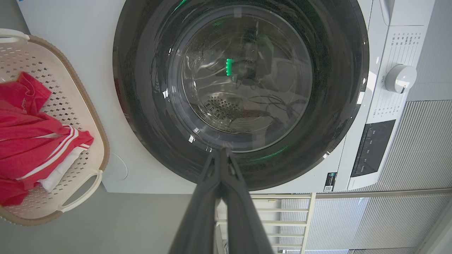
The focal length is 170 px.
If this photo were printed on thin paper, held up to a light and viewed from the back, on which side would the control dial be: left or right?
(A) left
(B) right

(A) left

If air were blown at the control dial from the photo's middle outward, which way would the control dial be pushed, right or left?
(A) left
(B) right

(B) right

